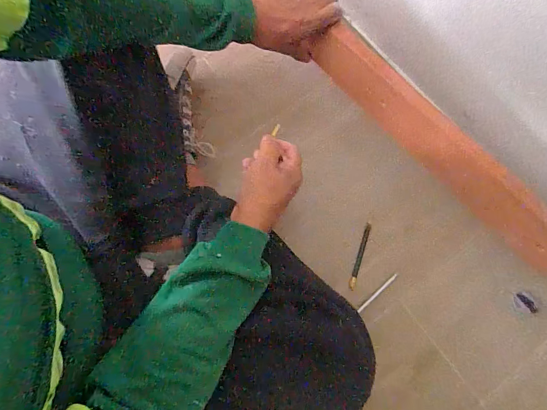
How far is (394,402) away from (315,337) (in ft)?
0.85

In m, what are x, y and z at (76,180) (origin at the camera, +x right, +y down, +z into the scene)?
(-0.273, -0.034, 0.461)

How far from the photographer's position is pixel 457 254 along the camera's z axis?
0.54 m

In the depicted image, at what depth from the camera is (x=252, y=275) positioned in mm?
380

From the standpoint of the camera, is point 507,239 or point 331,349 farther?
point 507,239

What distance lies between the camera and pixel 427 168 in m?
0.53

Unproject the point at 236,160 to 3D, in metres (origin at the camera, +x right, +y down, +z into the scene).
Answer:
(-0.067, -0.083, 0.602)

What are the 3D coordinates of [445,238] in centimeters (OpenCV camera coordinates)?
(30.2, 5.8, 54.0)

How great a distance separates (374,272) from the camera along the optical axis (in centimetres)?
55.7

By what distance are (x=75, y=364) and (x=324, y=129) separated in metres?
0.51

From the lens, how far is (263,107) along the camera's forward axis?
25.32 inches

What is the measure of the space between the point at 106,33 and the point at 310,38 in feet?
0.95

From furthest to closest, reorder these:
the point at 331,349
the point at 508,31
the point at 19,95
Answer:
the point at 508,31 → the point at 19,95 → the point at 331,349

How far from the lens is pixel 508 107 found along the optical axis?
519 millimetres

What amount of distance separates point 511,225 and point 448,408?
31.8 cm

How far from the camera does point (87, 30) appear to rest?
395mm

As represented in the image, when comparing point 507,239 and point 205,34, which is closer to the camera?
point 205,34

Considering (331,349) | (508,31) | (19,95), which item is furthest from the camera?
(508,31)

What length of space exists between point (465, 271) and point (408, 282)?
9.8cm

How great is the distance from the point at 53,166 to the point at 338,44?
1.475ft

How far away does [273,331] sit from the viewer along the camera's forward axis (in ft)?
1.22

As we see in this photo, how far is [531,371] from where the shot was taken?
516 millimetres
